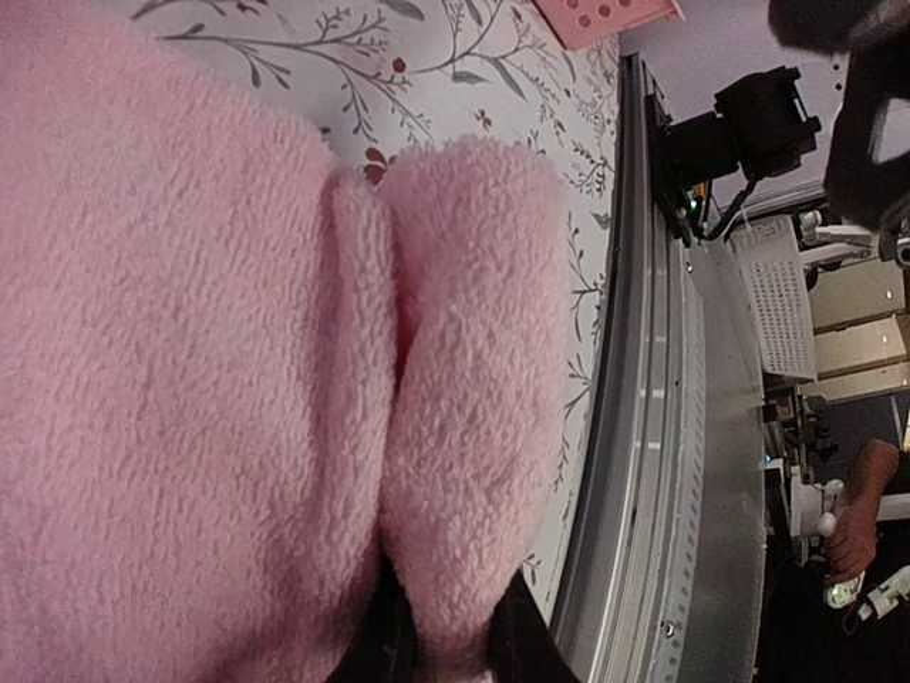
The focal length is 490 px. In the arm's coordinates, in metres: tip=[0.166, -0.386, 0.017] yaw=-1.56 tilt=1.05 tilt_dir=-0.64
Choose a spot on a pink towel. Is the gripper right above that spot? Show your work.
Pink towel: at (219, 441)
Spot straight below the gripper: (434, 576)
Gap right in the picture: about -0.051 m
Gap up in the picture: about 0.026 m
Picture right, in the arm's axes = (cos(yaw), sin(yaw)) = (cos(-1.56), sin(-1.56)) = (0.011, -1.000)
Picture up, in the arm's axes = (-sin(yaw), cos(yaw)) = (1.000, 0.011)
Move = gap right * picture right + gap up * picture up = -0.051 * (0.011, -1.000) + 0.026 * (1.000, 0.011) = (0.025, 0.051) m
Target = tip + move = (0.166, -0.386) + (0.025, 0.051) = (0.191, -0.335) m
Distance to move = sqrt(0.025^2 + 0.051^2) = 0.057 m
Lined up (within 0.02 m)? 0.057 >= 0.02, so no
